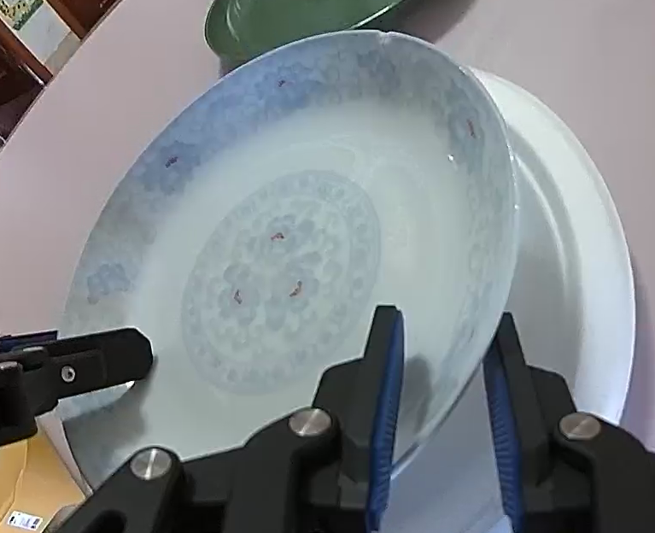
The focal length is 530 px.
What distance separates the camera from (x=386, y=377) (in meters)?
0.097

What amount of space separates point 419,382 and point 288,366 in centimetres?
4.2

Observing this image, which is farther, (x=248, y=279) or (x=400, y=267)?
(x=248, y=279)

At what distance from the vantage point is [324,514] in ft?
0.238

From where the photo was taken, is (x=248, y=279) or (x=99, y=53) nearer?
(x=248, y=279)

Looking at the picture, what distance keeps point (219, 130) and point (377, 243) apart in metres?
0.091

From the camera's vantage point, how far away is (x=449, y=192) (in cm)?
14.3

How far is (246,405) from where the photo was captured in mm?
154

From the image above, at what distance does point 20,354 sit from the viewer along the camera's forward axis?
139 mm

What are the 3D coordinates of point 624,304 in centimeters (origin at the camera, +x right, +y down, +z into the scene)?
(7.6, 1.2, 12.0)

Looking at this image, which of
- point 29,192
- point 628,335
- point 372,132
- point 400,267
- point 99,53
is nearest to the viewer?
point 628,335

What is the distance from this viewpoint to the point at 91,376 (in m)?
0.158

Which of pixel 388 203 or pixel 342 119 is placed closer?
pixel 388 203

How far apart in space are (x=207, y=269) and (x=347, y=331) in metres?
0.066

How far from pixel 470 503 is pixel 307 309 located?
0.073 metres

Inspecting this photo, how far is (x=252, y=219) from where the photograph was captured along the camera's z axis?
0.186 meters

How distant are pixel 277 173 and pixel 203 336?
6.4cm

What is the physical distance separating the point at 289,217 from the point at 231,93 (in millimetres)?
62

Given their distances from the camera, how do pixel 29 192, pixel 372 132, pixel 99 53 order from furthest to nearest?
pixel 99 53
pixel 29 192
pixel 372 132

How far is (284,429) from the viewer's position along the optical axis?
0.273 feet

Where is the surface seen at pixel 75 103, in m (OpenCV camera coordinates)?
(-0.228, -0.130, 0.407)

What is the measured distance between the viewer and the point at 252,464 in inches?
2.94

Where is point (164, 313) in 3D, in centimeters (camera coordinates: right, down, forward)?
(-6.2, 1.9, 19.1)
